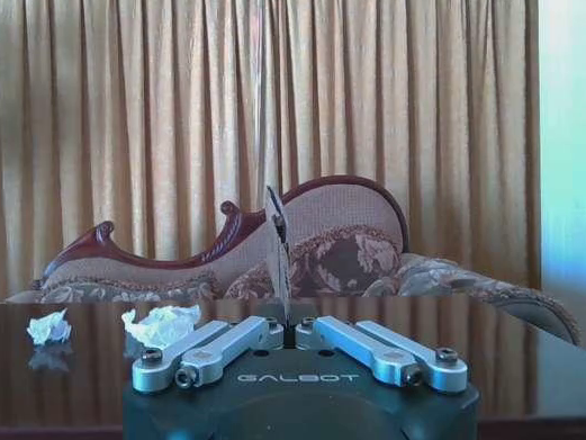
Input: Calculate the distance from pixel column 198, row 84 to pixel column 38, row 403. Answer in metres. Reply in plain English.
Output: Best guess: 2.26 meters.
Input: depth of pixel column 0, row 3
Answer in metres. Reply in plain English.
Output: 2.33 meters from the camera.
Input: closer to camera: pixel column 38, row 403 or pixel column 395, row 108? Reply in plain English.
Output: Looks like pixel column 38, row 403.
Input: Could you estimate how far pixel column 296, row 60 is from the camera? Answer in metres. Reply in plain English.
Output: 2.52 meters, roughly.
Input: How far back from the lens is pixel column 108, row 274? Answer in metres. Reply in plain English.
Output: Approximately 1.85 meters.
Input: depth from camera for pixel column 198, row 84
Answer in metres. Reply in plain English.
Output: Roughly 2.45 meters.
Input: How far does pixel column 521, row 133 lie from the point of view of this shot? Answer in metres. Reply in plain English.
Output: It's 2.62 meters away.
